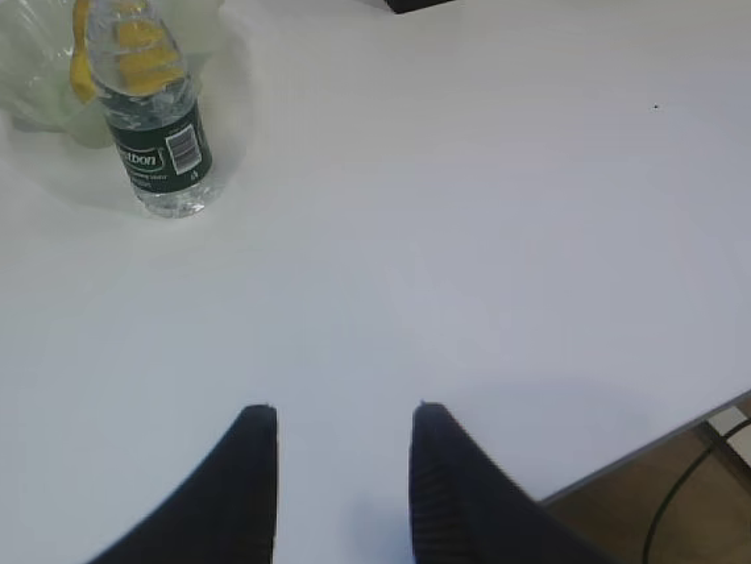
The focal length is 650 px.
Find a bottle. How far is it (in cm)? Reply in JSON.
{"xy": [139, 66], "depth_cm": 37.3}
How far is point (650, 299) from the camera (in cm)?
39.8
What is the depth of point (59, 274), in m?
0.438
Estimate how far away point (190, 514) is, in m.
0.081
